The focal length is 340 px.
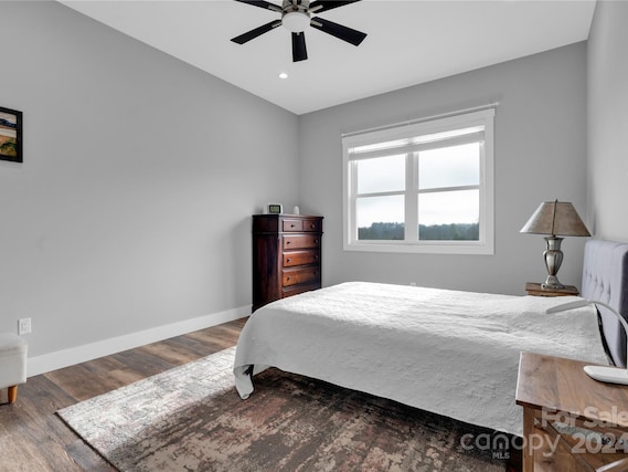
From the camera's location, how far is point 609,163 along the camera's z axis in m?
2.24

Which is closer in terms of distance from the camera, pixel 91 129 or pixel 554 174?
pixel 91 129

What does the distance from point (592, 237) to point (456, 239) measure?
4.08 feet

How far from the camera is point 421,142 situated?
4.14 m

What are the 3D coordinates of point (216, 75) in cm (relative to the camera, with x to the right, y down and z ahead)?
(-111, -182, 380)

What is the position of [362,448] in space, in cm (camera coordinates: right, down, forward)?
(23, 102, 162)

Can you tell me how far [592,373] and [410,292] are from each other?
1.63m

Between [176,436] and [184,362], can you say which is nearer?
[176,436]

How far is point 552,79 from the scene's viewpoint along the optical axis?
10.9ft

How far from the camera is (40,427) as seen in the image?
1779 mm

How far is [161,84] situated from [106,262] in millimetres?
1797

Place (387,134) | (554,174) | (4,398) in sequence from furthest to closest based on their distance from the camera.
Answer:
1. (387,134)
2. (554,174)
3. (4,398)

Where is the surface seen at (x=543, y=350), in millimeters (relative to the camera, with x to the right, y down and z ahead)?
(959, 480, 1444)

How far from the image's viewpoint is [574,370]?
1.14 m

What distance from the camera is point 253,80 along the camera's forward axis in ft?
12.8

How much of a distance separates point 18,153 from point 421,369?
2995 mm

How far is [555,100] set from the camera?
332 centimetres

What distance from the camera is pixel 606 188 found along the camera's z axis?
92.6 inches

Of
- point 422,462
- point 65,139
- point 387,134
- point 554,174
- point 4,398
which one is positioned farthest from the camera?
point 387,134

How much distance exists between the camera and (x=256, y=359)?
2166 mm

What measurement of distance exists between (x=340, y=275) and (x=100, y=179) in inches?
122

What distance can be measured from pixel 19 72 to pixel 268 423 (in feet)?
9.68

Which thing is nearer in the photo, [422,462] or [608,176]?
[422,462]
